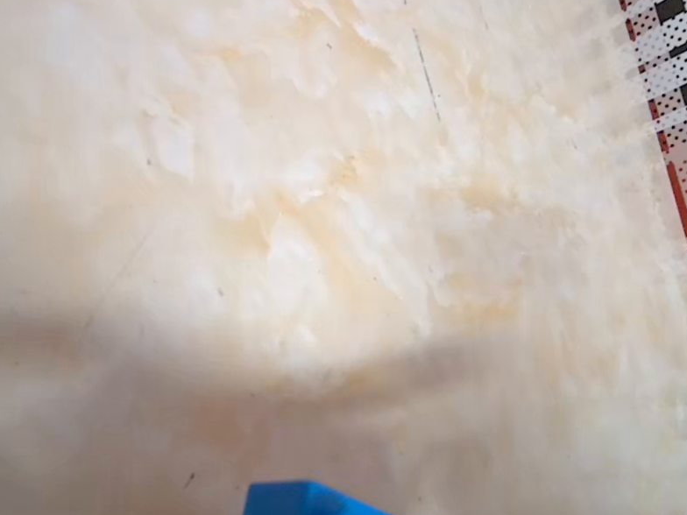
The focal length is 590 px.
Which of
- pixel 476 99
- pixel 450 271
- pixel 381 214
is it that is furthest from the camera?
pixel 476 99

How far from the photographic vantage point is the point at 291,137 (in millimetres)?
205

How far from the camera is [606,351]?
35.2 centimetres

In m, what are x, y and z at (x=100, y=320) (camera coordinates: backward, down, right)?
(-0.136, 0.015, -0.059)

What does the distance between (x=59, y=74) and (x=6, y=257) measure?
0.160ft

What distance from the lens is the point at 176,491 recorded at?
5.45 inches

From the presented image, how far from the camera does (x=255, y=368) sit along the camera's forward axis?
0.17 m

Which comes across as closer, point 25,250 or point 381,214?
point 25,250

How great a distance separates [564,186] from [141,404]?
300 mm

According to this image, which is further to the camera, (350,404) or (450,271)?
(450,271)

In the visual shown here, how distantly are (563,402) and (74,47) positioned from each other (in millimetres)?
259

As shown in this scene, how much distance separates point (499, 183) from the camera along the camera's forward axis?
31.0 centimetres

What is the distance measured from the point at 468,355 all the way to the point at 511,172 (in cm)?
11.4

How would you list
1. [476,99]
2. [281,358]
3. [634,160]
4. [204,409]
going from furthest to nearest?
[634,160], [476,99], [281,358], [204,409]

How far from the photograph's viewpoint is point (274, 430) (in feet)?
0.54

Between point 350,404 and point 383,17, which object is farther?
point 383,17

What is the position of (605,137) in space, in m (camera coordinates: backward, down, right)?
(-0.444, -0.076, 0.179)

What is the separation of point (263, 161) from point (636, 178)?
37.2 centimetres

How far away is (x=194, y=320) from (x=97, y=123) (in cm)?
5.5

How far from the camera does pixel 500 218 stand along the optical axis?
11.89 inches

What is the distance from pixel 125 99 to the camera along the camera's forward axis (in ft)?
0.52

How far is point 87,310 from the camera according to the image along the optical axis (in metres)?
0.13

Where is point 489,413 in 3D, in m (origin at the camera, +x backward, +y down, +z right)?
(-0.249, 0.061, 0.059)
